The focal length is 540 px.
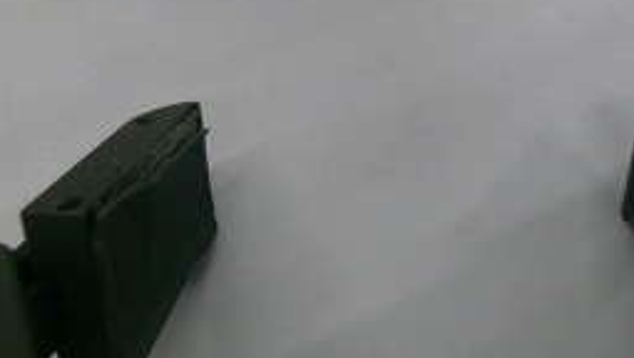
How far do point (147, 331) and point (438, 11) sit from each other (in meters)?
0.090

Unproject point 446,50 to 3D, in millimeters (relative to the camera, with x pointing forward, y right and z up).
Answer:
(116, 29, 29)

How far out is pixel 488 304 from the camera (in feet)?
0.313

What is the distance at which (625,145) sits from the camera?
10.4 cm

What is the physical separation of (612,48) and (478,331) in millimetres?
70

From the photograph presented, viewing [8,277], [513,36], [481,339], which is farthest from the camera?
[513,36]

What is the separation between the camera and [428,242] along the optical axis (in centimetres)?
10.1

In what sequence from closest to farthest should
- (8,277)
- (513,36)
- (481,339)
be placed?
1. (8,277)
2. (481,339)
3. (513,36)

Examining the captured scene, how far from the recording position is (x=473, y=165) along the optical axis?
0.346 feet

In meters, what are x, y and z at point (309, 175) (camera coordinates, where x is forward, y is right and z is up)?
(0.108, -0.001, 0.001)

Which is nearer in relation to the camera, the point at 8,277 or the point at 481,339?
the point at 8,277

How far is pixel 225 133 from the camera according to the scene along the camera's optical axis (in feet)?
0.373

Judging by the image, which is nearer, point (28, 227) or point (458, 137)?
point (28, 227)

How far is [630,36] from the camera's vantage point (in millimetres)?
113

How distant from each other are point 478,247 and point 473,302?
10 mm

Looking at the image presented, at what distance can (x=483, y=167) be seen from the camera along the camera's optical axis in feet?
0.345

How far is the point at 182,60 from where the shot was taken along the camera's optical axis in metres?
0.122

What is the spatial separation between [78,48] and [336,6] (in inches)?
2.29

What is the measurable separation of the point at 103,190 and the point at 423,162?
6.2 centimetres

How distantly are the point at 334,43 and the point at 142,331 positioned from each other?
7.4 cm

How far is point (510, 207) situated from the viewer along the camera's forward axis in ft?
0.333

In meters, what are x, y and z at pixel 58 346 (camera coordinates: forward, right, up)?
(0.067, -0.029, -0.019)

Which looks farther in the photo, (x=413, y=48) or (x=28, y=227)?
(x=413, y=48)
